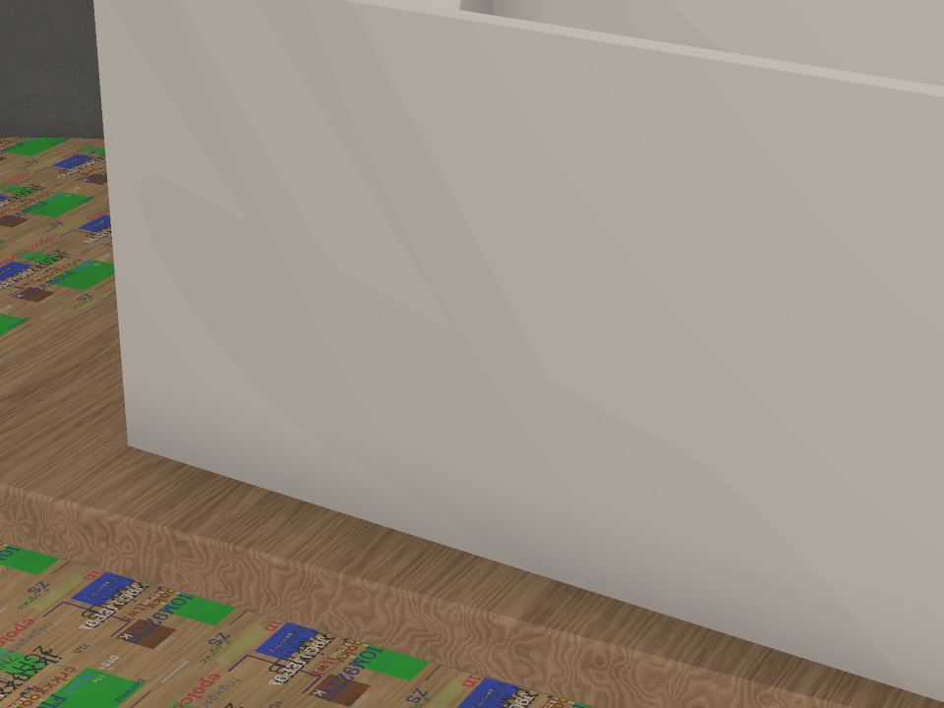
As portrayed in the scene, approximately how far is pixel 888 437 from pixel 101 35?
1.193ft

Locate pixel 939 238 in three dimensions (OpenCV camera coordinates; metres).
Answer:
(0.153, -0.038, 0.672)

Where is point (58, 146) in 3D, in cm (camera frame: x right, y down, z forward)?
(-74.4, -37.4, 369.9)

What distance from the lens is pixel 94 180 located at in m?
3.523

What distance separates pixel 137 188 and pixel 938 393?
355 mm

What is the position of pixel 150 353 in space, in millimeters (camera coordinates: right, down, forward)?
(-140, 0, 895)

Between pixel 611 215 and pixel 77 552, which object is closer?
pixel 611 215

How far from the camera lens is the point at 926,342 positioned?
2.255ft

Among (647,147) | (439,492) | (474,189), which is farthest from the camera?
(439,492)

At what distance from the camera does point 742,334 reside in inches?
28.58

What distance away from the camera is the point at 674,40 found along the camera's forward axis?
1.032m

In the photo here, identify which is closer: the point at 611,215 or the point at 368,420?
the point at 611,215

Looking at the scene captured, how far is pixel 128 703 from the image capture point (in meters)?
2.047

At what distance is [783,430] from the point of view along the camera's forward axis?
73.0 cm

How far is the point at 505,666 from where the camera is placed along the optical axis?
2.604ft

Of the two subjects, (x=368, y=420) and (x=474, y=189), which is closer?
(x=474, y=189)

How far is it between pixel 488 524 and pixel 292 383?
10.4cm

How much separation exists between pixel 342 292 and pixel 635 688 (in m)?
0.195

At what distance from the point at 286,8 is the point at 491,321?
0.470ft

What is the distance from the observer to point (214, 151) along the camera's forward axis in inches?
32.84

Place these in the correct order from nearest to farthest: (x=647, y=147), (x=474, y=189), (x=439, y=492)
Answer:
(x=647, y=147), (x=474, y=189), (x=439, y=492)

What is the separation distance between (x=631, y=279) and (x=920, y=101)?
13.2 centimetres

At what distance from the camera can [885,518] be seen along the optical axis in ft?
2.361
